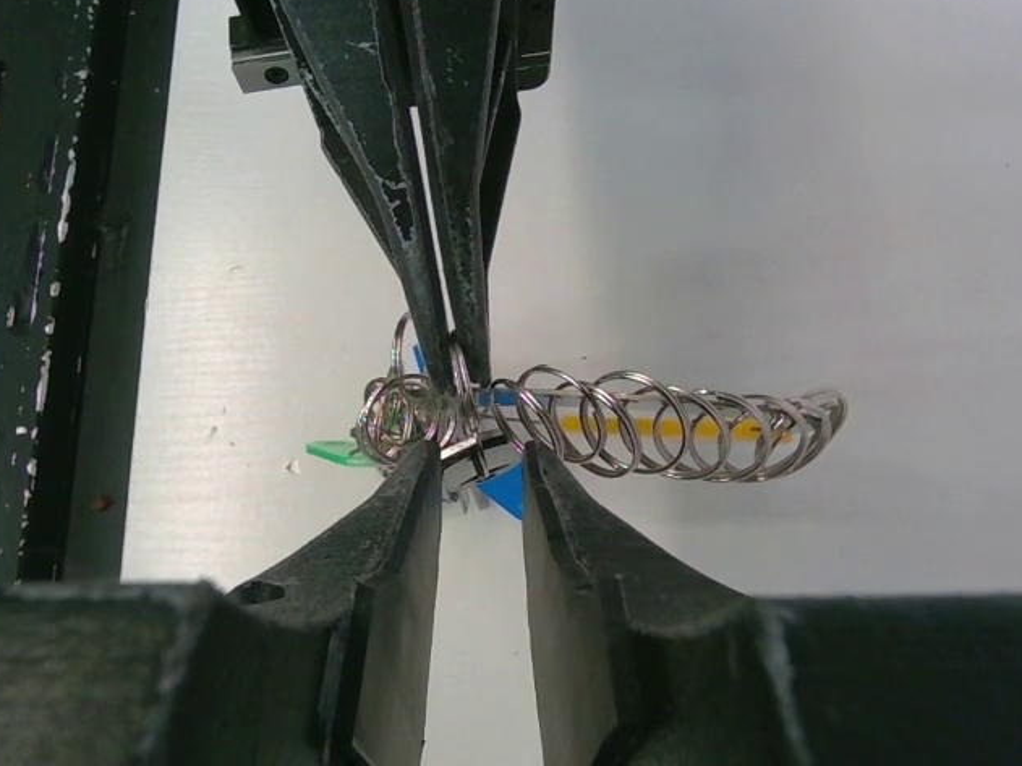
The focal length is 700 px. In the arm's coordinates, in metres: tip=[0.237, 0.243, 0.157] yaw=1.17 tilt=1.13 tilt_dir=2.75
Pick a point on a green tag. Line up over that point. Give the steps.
Green tag: pixel (337, 457)
Where the gripper would land: (490, 503)
Gap right in the picture: about -0.065 m
Gap up in the picture: about 0.020 m
Picture right, in the arm's axes = (cos(yaw), sin(yaw)) = (cos(1.17), sin(1.17)) = (0.390, 0.921)
Picture up, in the arm's axes = (-sin(yaw), cos(yaw)) = (-0.921, 0.390)
Move = gap right * picture right + gap up * picture up = -0.065 * (0.390, 0.921) + 0.020 * (-0.921, 0.390) = (-0.044, -0.052) m
Target = tip + move = (0.237, 0.243) + (-0.044, -0.052) = (0.193, 0.191) m
Distance to move = sqrt((-0.044)^2 + (-0.052)^2) = 0.068 m
Lined up before moving (within 0.02 m)? 0.068 >= 0.02, so no
